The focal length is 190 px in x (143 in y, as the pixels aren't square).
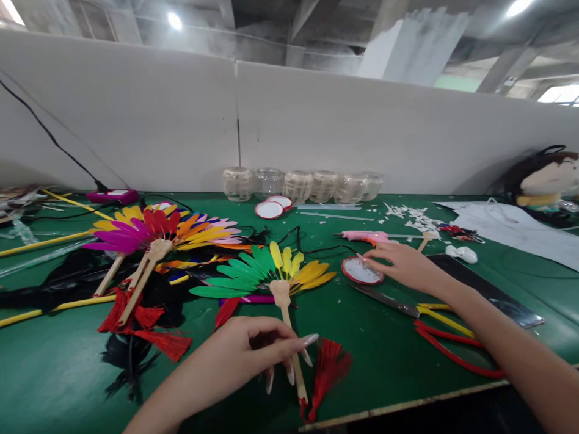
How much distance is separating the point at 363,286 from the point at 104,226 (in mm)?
492

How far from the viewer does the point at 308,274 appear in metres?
0.324

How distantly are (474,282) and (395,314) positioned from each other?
196 millimetres

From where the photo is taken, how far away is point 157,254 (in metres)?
0.304

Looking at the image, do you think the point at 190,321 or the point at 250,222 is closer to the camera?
the point at 190,321

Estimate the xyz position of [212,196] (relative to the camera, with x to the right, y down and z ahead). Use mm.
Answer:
(-239, -87, 584)

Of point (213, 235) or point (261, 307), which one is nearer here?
point (261, 307)

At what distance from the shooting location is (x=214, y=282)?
291 millimetres

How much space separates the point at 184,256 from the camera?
0.345 m

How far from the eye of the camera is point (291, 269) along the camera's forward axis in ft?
1.080

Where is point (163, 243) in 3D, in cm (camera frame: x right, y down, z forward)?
(-21.5, 5.9, 31.9)

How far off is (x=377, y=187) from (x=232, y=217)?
465mm

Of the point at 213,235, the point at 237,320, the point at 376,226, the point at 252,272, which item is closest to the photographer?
the point at 237,320

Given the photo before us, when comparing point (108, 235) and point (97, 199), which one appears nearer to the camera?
point (108, 235)

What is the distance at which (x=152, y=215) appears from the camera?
1.212 feet

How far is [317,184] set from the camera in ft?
1.850

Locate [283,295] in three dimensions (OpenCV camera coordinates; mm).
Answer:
(-8, 149, 275)

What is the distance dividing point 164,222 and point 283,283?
0.271 metres

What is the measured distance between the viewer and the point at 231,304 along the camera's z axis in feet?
0.860

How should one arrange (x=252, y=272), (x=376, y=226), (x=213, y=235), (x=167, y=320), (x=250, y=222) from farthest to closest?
1. (x=376, y=226)
2. (x=250, y=222)
3. (x=213, y=235)
4. (x=252, y=272)
5. (x=167, y=320)

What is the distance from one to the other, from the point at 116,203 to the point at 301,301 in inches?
21.54

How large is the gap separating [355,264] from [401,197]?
1.780ft

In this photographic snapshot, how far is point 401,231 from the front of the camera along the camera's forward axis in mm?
508
